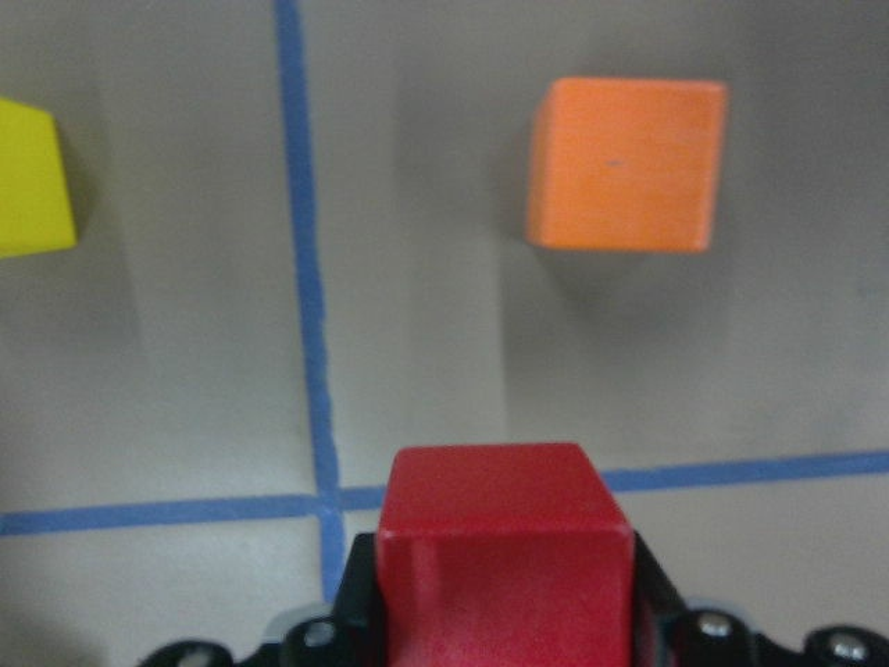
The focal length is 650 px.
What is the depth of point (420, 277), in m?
0.245
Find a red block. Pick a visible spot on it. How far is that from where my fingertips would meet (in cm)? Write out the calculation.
Where the fingertips would meet: at (494, 566), depth: about 16.0 cm
Red block: at (504, 541), depth: about 12.7 cm
Ahead = object depth - fingertip depth = 12.7 - 16.0 = -3.3 cm
Right of the fingertips: about 0.0 cm
Down from the fingertips: about -1.7 cm
Total distance = sqrt(ahead^2 + right^2 + down^2) = sqrt((-3.3)^2 + 0.0^2 + (-1.7)^2) = 3.7 cm
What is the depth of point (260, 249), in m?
0.244
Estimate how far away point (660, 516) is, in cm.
25.8
